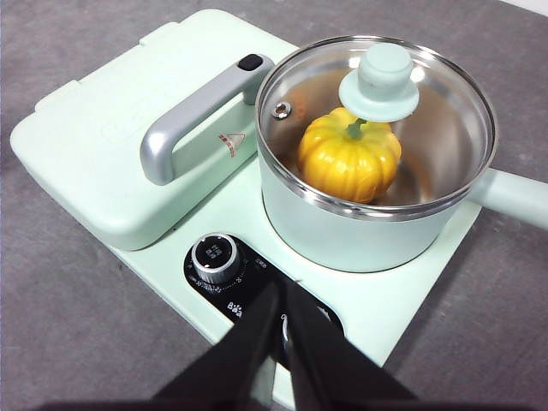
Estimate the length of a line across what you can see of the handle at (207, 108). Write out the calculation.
Physical size ≈ 13.6 cm
Edges: (143, 170), (264, 55)
Size in pixels = √((264 − 143)² + (170 − 55)²) = 167 px
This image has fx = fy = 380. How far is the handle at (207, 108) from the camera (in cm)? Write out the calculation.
Depth = focal length × physical size / size in pixels = 380 × 13.6 / 167 = 30.9 cm
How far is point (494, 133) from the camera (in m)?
0.244
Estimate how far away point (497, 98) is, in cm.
47.7
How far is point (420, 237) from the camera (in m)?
0.259
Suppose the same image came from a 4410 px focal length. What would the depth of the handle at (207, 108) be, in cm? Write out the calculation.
Depth = focal length × physical size / size in pixels = 4410 × 13.6 / 167 = 359.1 cm
